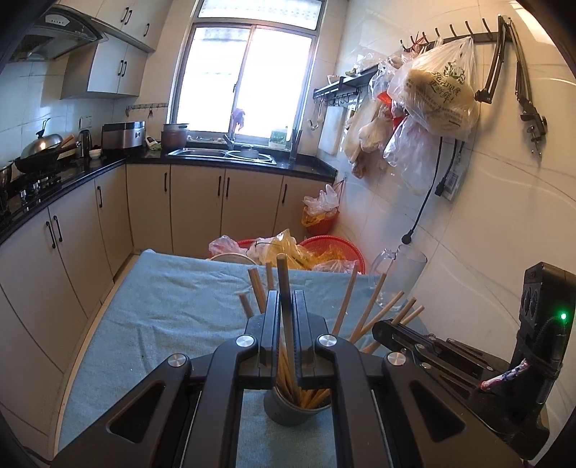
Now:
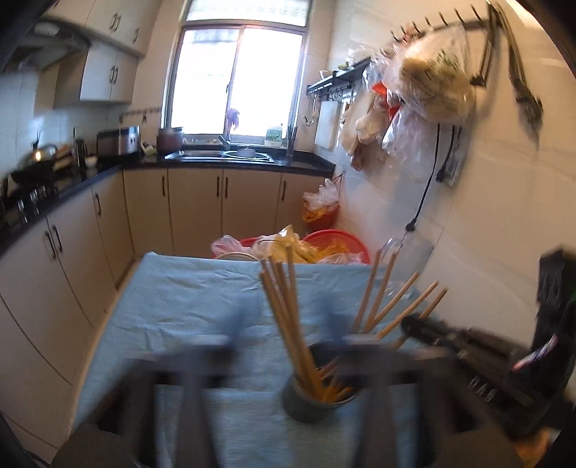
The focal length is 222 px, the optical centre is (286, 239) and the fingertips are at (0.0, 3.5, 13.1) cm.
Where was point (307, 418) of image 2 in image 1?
[286, 422]
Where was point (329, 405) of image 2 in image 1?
[308, 411]
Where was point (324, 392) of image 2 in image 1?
[304, 398]
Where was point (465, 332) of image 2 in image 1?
[440, 343]
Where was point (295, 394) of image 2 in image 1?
[276, 398]
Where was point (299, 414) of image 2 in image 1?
[279, 418]
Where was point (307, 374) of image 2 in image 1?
[288, 380]
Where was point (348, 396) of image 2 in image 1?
[326, 403]
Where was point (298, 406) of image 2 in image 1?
[279, 410]
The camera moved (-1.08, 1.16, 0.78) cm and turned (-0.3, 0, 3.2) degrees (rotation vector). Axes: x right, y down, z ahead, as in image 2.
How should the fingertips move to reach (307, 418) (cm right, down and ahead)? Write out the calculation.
In image 1: (286, 422)
Lens distortion: too large to triangulate
Depth ~ 20.6 cm
Right of the camera ~ 2.6 cm
Down from the camera ~ 22.1 cm
From the fingertips = (right, down, depth) - fingertips = (2.6, 22.1, 20.6) - (0.0, 3.5, 13.1) = (2.6, 18.6, 7.5) cm
If I closed now, would that point be between the fingertips? no
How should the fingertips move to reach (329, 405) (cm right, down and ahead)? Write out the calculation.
In image 1: (308, 411)
Lens distortion: too large to triangulate
Depth ~ 17.1 cm
Right of the camera ~ 4.3 cm
Down from the camera ~ 16.4 cm
From the fingertips = (right, down, depth) - fingertips = (4.3, 16.4, 17.1) - (0.0, 3.5, 13.1) = (4.3, 12.9, 4.0) cm
If I closed now, would that point be between the fingertips? no
